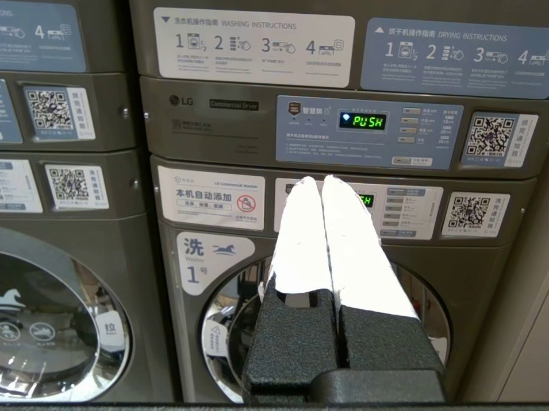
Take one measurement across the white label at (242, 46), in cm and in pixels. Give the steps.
Physical size ≈ 28.1 cm
Opposite edges: (156, 42), (351, 52)
Size in pixels = √((351 - 156)² + (52 - 42)²) = 195 px
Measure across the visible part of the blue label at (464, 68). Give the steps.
Physical size ≈ 9.5 cm
Opposite edges: (463, 95), (467, 23)
Size in pixels = √((467 - 463)² + (95 - 23)²) = 72 px
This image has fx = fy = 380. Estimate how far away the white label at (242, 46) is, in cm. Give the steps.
Distance from the camera = focal length × physical size / size in pixels = 380 × 28.1 / 195 = 54.8 cm
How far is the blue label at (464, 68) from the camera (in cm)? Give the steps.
Distance from the camera = focal length × physical size / size in pixels = 380 × 9.5 / 72 = 50.1 cm
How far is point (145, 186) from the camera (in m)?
0.715
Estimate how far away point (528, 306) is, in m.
0.756
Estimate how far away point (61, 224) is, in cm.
70.9
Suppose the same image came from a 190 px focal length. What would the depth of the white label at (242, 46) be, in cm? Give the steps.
Distance from the camera = focal length × physical size / size in pixels = 190 × 28.1 / 195 = 27.4 cm
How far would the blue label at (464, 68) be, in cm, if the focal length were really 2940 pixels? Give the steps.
Distance from the camera = focal length × physical size / size in pixels = 2940 × 9.5 / 72 = 387.9 cm
